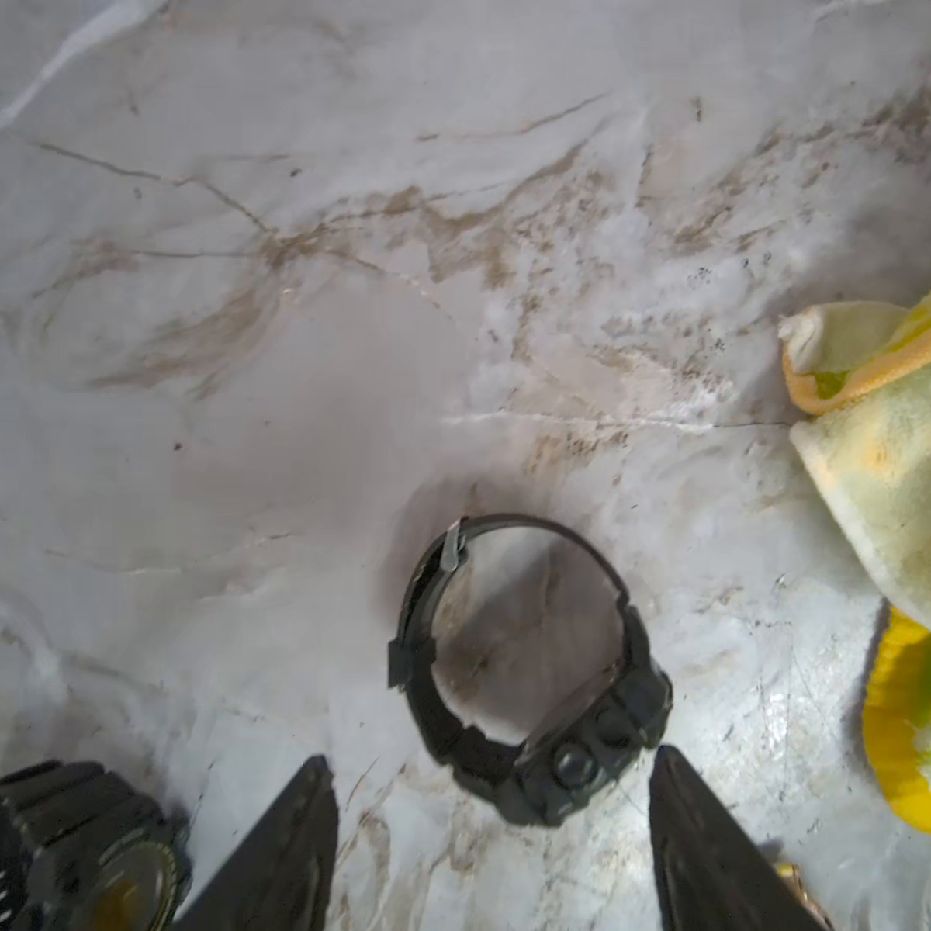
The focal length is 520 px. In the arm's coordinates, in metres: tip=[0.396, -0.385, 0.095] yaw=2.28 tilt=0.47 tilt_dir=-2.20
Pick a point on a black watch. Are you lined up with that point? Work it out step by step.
Black watch: pixel (539, 780)
Going straight down, the gripper lands at: (508, 640)
Offset right in the picture ≈ 0.011 m
Offset up in the picture ≈ -0.017 m
Picture right, in the arm's axes = (cos(yaw), sin(yaw)) = (cos(2.28), sin(2.28)) = (-0.651, 0.759)
Picture up, in the arm's axes = (-sin(yaw), cos(yaw)) = (-0.759, -0.651)
Move = offset right × picture right + offset up × picture up = 0.011 × (-0.651, 0.759) + (-0.017) × (-0.759, -0.651) = (0.006, 0.019) m
Target = tip + move = (0.396, -0.385) + (0.006, 0.019) = (0.402, -0.366) m
Length of the move = √(0.006² + 0.019²) = 0.01992 m
Lined up (within 0.02 m)? 0.01992 < 0.02, so yes
